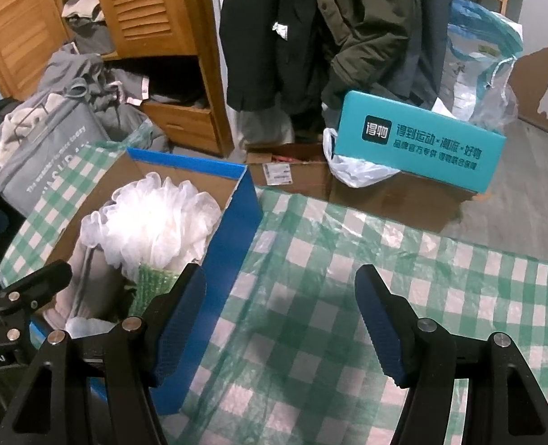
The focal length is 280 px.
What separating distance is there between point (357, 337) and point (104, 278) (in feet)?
1.124

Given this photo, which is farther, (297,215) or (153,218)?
(297,215)

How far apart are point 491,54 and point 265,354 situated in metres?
0.619

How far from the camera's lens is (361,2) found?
353 mm

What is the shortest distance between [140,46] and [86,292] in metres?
0.782

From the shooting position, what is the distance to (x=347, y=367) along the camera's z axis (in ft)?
0.980

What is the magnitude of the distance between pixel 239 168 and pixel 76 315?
29.3cm

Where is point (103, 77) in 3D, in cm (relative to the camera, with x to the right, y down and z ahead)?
(-64.6, -52.5, 78.7)

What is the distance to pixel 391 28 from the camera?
344 mm

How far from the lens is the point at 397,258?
359 mm

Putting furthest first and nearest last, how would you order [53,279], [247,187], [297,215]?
[297,215]
[247,187]
[53,279]

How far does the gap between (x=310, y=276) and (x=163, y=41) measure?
760 mm

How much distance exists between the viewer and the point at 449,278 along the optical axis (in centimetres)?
33.4

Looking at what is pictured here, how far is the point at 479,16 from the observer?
0.937ft

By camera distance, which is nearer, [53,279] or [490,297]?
[53,279]

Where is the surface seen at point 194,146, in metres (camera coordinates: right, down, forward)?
(-0.305, -0.287, 1.000)

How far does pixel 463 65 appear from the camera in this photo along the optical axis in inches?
14.41

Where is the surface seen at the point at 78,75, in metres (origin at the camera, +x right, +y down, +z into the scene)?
(-0.670, -0.476, 0.663)

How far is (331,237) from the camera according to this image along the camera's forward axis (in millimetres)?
381

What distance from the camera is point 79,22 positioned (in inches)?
26.04

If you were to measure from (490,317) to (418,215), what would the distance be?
1.215ft

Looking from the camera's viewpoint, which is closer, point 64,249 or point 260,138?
point 64,249

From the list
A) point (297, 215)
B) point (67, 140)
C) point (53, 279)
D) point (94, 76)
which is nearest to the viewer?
point (53, 279)
